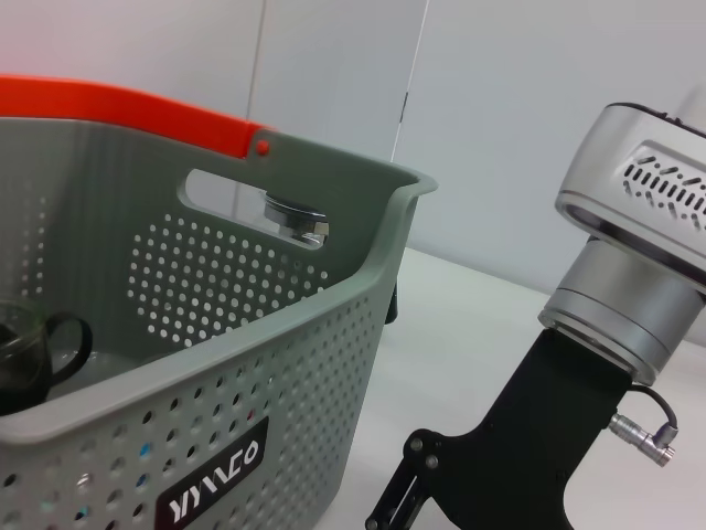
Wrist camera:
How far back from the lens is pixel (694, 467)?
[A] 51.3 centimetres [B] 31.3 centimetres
A
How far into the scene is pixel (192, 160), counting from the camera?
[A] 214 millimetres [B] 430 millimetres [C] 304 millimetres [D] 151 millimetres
B
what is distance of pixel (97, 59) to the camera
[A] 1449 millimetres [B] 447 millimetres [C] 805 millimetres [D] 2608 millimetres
B
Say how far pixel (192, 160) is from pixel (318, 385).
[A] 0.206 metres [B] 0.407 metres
A
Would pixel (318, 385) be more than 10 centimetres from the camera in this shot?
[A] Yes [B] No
A
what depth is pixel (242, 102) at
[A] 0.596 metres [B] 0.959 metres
A
